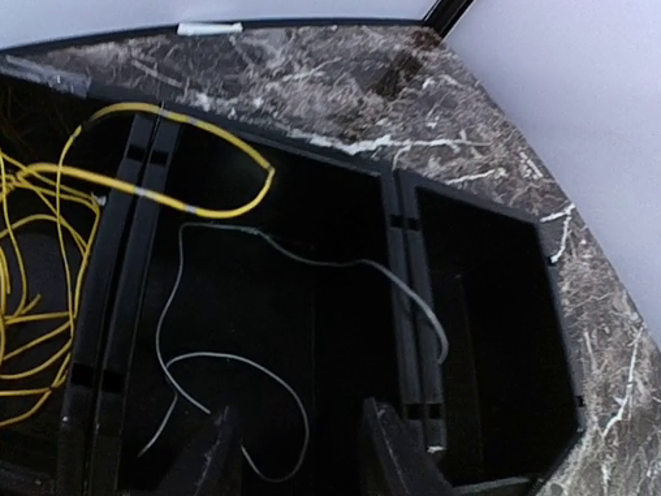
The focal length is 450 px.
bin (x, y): (402, 267)
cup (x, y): not in the image
